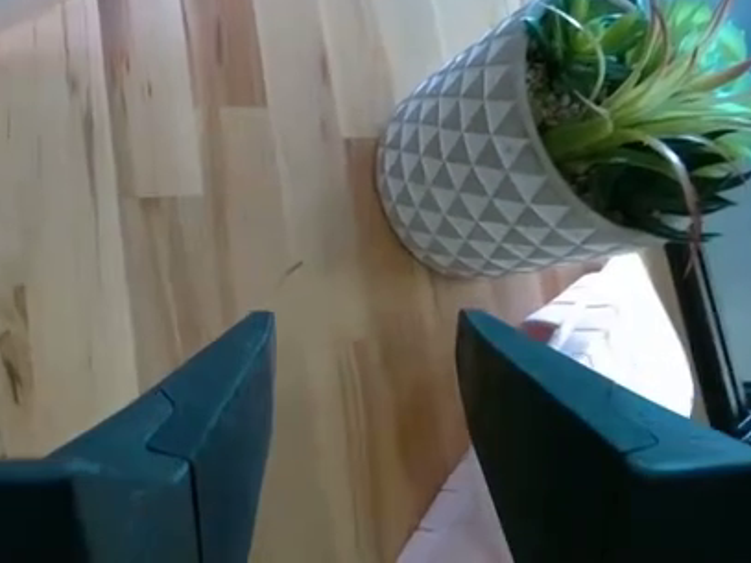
The TCP reaches the small potted green plant located at (584, 135) after a tool-frame translation of ten centimetres right, zero centimetres up and sixteen centimetres forward.
